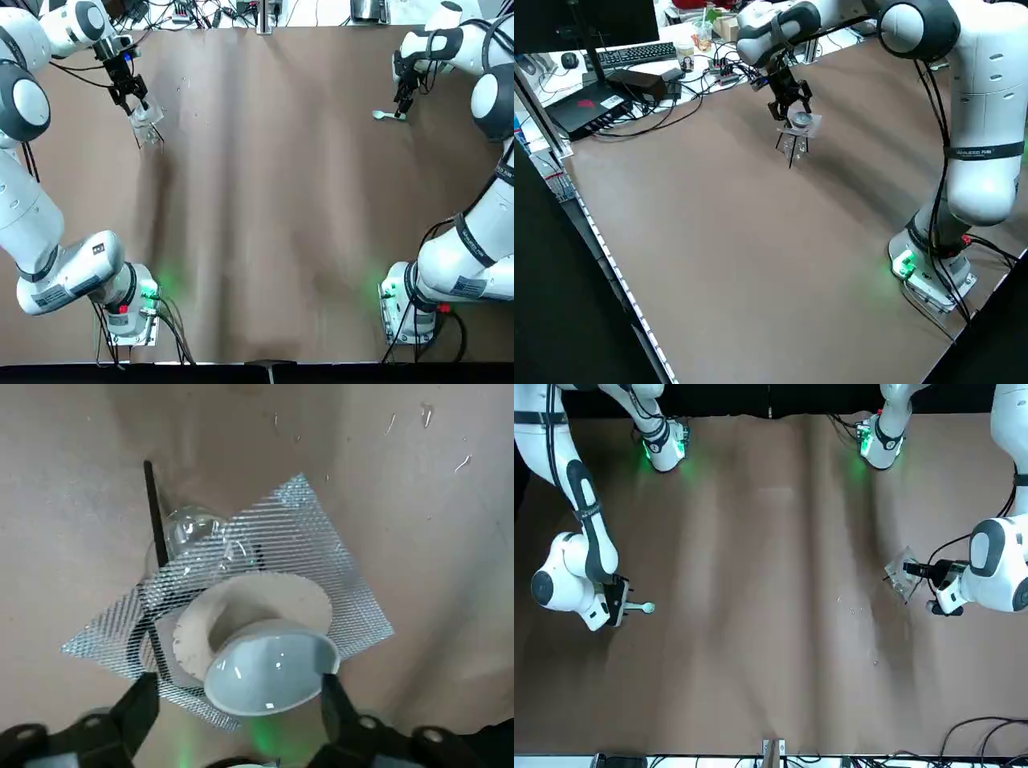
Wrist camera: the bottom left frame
Which way should the end effector shift to line up with the crucible located at <269, 672>, left or right?

right

Is the crucible located at <269, 672> higher or lower than the gripper's aim point in the wrist camera, and by what distance?

0.3 in up

